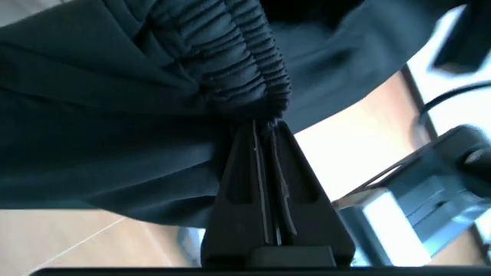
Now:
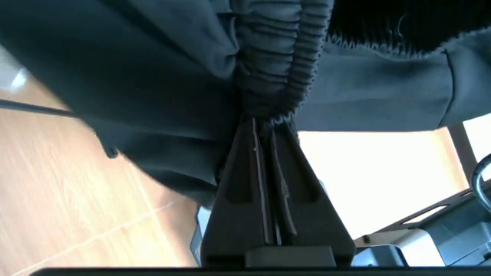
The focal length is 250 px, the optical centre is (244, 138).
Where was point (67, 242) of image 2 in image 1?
[50, 252]
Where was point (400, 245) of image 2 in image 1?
[364, 204]
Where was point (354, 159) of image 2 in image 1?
[330, 138]
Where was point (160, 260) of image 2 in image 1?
[150, 257]
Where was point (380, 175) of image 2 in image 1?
[355, 151]
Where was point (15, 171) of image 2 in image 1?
out of view
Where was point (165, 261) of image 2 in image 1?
[155, 257]
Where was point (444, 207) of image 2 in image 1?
[400, 166]
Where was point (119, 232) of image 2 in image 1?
[104, 235]
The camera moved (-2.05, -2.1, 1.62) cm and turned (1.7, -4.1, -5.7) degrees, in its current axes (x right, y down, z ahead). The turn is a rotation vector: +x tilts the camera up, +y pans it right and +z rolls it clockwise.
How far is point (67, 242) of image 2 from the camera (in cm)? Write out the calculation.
Same point in image 1: (50, 252)
Lens distortion: small
Without the rotation = (50, 252) rotated by (-1.7, 4.1, 5.7) degrees = (65, 237)
Shift in y = 237 - 242 = -5 px, too small to triangulate
Estimated depth ≈ 116.0 cm
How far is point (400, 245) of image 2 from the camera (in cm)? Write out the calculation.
Same point in image 1: (364, 204)
Lens distortion: small
Without the rotation = (364, 204) rotated by (-1.7, 4.1, 5.7) degrees = (380, 228)
Shift in x = 380 - 400 = -20 px
Pixels from centre = 380 - 244 = 136 px
Depth = (focal length × move right - pixels from centre × move ahead) / shift = (250 × (-2.05) - 136 × 1.62) / (-20) = (-512.5 - 220.32) / (-20) = -732.82 / (-20) = 36.6 cm
